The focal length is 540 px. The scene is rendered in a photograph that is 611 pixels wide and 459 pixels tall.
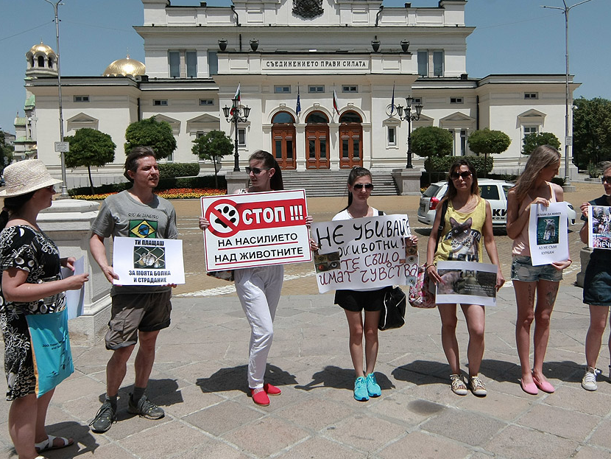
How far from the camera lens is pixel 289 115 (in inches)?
1602

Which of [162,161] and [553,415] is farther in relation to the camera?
[162,161]

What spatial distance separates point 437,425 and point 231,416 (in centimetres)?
154

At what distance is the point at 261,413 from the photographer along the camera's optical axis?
4223 mm

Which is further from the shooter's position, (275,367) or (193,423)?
(275,367)

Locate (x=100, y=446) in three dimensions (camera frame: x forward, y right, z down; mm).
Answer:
(3725, -1414, 1497)

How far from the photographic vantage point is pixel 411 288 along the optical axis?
4.74 meters

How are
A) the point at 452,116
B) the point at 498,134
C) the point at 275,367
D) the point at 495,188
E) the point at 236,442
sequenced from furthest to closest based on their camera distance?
the point at 452,116 > the point at 498,134 > the point at 495,188 > the point at 275,367 > the point at 236,442

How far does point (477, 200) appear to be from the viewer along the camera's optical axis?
4567 millimetres

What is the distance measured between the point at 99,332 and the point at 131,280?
2678 millimetres

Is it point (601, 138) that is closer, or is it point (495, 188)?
point (495, 188)

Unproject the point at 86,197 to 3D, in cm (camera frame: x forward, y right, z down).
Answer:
(3405, -1389, -206)

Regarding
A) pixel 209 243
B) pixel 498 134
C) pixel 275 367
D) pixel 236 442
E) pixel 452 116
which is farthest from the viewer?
pixel 452 116

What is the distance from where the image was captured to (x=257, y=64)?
3941cm

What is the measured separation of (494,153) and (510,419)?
40497 mm

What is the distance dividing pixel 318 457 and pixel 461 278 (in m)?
1.90

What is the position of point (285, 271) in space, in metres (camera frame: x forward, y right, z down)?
(12.23, -0.46, 0.95)

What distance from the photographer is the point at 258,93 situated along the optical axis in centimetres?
3974

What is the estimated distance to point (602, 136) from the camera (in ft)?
164

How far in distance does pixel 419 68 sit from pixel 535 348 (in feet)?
162

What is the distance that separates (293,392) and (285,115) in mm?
37396

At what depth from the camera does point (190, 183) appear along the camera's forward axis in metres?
36.9

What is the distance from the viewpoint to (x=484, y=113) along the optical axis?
45465mm
